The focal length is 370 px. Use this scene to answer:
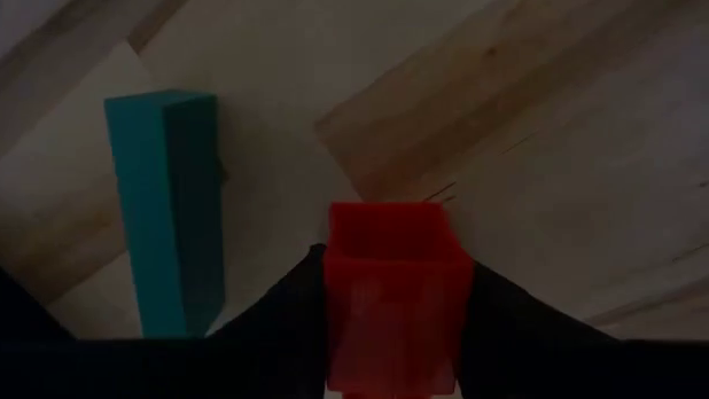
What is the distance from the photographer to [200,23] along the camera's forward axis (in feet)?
0.305

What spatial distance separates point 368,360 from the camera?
0.083 metres

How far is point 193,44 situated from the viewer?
9.5cm

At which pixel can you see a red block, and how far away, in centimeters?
[391, 278], 7.7 centimeters

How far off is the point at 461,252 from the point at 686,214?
63mm

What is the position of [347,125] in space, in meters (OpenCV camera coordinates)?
(-0.002, -0.019, 0.098)

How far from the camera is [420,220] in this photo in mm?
99

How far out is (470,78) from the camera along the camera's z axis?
0.089 m

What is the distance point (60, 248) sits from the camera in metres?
0.128

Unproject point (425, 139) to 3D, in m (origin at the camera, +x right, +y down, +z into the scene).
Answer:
(0.018, -0.016, 0.096)

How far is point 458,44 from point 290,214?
64 mm

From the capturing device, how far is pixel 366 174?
102 millimetres

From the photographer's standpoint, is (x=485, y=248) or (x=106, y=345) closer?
(x=106, y=345)

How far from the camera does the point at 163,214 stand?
8.8 cm

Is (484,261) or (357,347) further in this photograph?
(484,261)

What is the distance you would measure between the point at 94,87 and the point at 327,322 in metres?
0.092

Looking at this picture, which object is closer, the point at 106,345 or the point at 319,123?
the point at 106,345

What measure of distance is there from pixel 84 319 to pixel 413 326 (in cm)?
13.2
